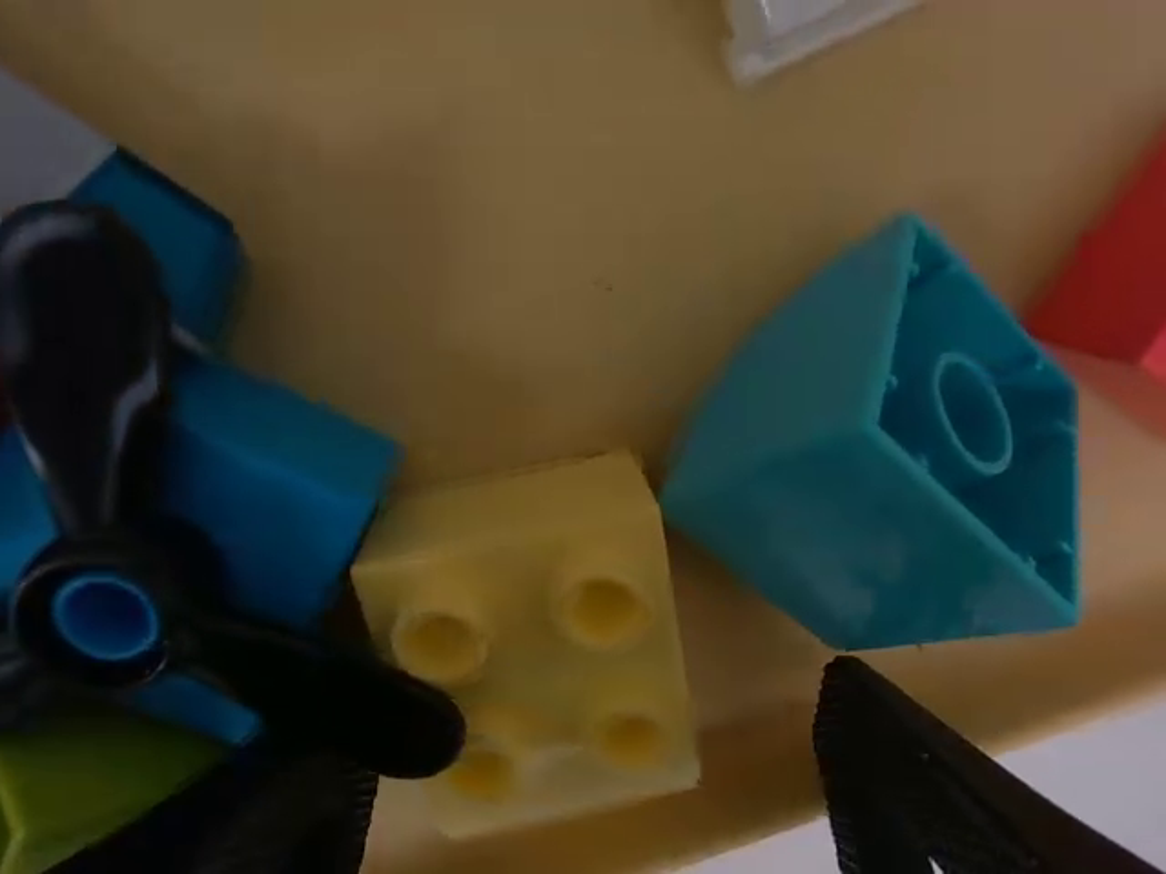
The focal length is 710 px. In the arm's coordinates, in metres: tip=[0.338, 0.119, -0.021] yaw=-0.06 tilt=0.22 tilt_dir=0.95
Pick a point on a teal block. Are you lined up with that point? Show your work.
Teal block: pixel (877, 459)
Where the gripper would land: (602, 701)
Offset right in the picture ~ 0.021 m
Offset up in the picture ~ 0.041 m
Picture right, in the arm's axes = (cos(yaw), sin(yaw)) = (cos(-0.06), sin(-0.06)) = (0.998, -0.060)
Picture up, in the arm's axes = (-sin(yaw), cos(yaw)) = (0.060, 0.998)
Move = offset right * picture right + offset up * picture up = 0.021 * (0.998, -0.060) + 0.041 * (0.060, 0.998) = (0.023, 0.040) m
New position = tip + move = (0.338, 0.119) + (0.023, 0.040) = (0.361, 0.159) m
Distance to move = sqrt(0.023**2 + 0.040**2) = 0.046 m
Lined up (within 0.02 m)? 0.046 >= 0.02, so no
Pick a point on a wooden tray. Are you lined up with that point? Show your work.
Wooden tray: pixel (516, 213)
Where the gripper would land: (602, 701)
Offset right in the picture ~ -0.010 m
Offset up in the picture ~ 0.063 m
Picture right, in the arm's axes = (cos(yaw), sin(yaw)) = (cos(-0.06), sin(-0.06)) = (0.998, -0.060)
Picture up, in the arm's axes = (-sin(yaw), cos(yaw)) = (0.060, 0.998)
Move = offset right * picture right + offset up * picture up = -0.010 * (0.998, -0.060) + 0.063 * (0.060, 0.998) = (-0.006, 0.063) m
New position = tip + move = (0.338, 0.119) + (-0.006, 0.063) = (0.332, 0.182) m
Distance to move = sqrt((-0.006)**2 + 0.063**2) = 0.063 m
Lined up (within 0.02 m)? 0.063 >= 0.02, so no
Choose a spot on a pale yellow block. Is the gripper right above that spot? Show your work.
Pale yellow block: pixel (516, 590)
Where the gripper would land: (602, 701)
Offset right in the picture ~ -0.011 m
Offset up in the picture ~ 0.025 m
Picture right, in the arm's axes = (cos(yaw), sin(yaw)) = (cos(-0.06), sin(-0.06)) = (0.998, -0.060)
Picture up, in the arm's axes = (-sin(yaw), cos(yaw)) = (0.060, 0.998)
Move = offset right * picture right + offset up * picture up = -0.011 * (0.998, -0.060) + 0.025 * (0.060, 0.998) = (-0.009, 0.026) m
New position = tip + move = (0.338, 0.119) + (-0.009, 0.026) = (0.329, 0.145) m
Distance to move = sqrt((-0.009)**2 + 0.026**2) = 0.028 m
Lined up (within 0.02 m)? 0.028 >= 0.02, so no
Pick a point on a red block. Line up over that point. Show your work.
Red block: pixel (1103, 308)
Where the gripper would land: (602, 701)
Offset right in the picture ~ 0.057 m
Offset up in the picture ~ 0.052 m
Picture right, in the arm's axes = (cos(yaw), sin(yaw)) = (cos(-0.06), sin(-0.06)) = (0.998, -0.060)
Picture up, in the arm's axes = (-sin(yaw), cos(yaw)) = (0.060, 0.998)
Move = offset right * picture right + offset up * picture up = 0.057 * (0.998, -0.060) + 0.052 * (0.060, 0.998) = (0.060, 0.048) m
New position = tip + move = (0.338, 0.119) + (0.060, 0.048) = (0.398, 0.167) m
Distance to move = sqrt(0.060**2 + 0.048**2) = 0.077 m
Lined up before the move (within 0.02 m)? 0.077 >= 0.02, so no
